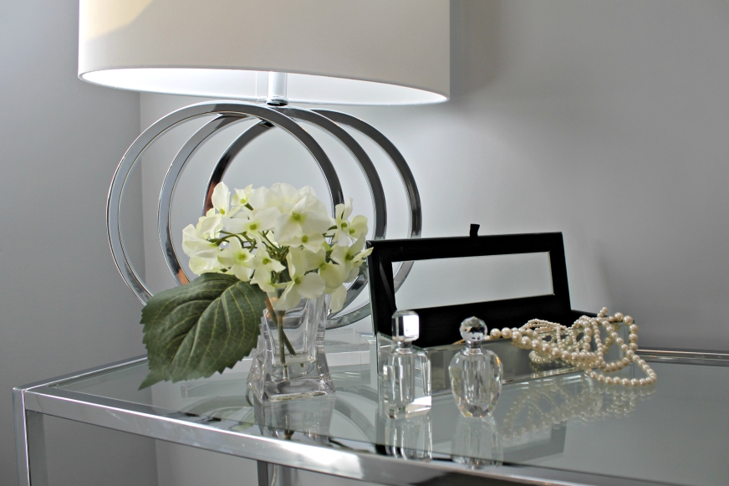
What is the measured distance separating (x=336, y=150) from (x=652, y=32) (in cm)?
57

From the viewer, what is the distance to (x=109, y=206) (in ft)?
2.82

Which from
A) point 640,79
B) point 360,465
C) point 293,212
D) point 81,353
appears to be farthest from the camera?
point 81,353

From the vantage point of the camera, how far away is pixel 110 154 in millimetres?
1261

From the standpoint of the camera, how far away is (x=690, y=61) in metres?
0.81

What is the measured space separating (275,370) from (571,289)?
528mm

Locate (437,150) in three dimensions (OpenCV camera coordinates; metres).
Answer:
(0.13, -0.17, 1.02)

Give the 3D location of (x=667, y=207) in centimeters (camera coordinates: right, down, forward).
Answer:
(44, -5, 84)

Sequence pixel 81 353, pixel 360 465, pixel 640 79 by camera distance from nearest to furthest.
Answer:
pixel 360 465 → pixel 640 79 → pixel 81 353

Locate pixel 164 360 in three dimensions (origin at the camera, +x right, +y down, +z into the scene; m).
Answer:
(-0.18, 0.11, 0.52)

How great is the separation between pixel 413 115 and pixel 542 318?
0.44 m

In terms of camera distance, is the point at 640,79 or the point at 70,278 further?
the point at 70,278

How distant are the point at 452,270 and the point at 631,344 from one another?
36 centimetres

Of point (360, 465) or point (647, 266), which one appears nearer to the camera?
point (360, 465)

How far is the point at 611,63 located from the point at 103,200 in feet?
3.36

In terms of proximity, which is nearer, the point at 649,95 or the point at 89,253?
the point at 649,95

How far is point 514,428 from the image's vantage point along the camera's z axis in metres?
0.53

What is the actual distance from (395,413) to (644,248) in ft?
1.67

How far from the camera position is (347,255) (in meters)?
0.62

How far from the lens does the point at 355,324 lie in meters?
1.12

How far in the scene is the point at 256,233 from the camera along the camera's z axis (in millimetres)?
586

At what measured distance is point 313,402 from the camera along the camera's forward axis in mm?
614

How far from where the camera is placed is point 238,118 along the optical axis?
2.77ft
